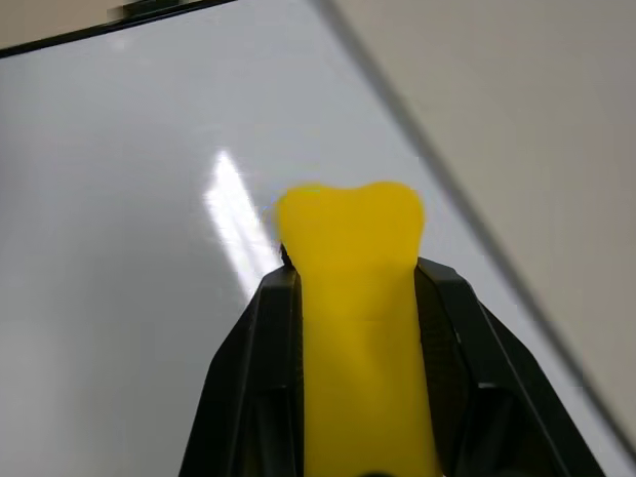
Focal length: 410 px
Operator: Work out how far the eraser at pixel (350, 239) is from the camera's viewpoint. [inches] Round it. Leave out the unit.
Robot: 4
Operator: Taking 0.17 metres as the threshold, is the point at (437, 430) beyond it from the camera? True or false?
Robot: False
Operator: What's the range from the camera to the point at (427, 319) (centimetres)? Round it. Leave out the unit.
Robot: 8
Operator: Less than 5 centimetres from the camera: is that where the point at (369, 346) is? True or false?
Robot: False
